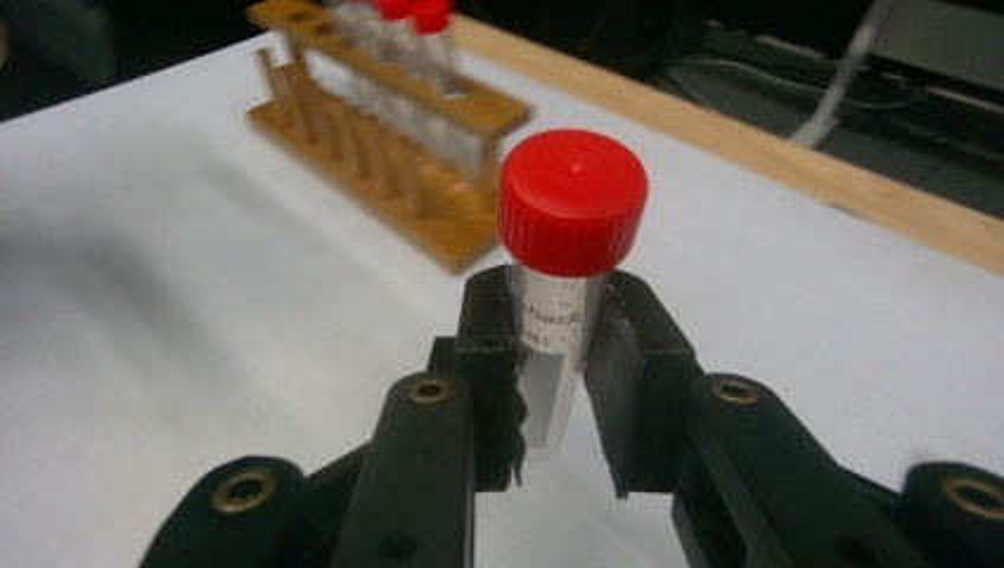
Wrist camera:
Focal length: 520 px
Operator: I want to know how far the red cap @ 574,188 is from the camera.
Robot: 2.4 in
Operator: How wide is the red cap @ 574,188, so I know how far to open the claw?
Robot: 0.7 in
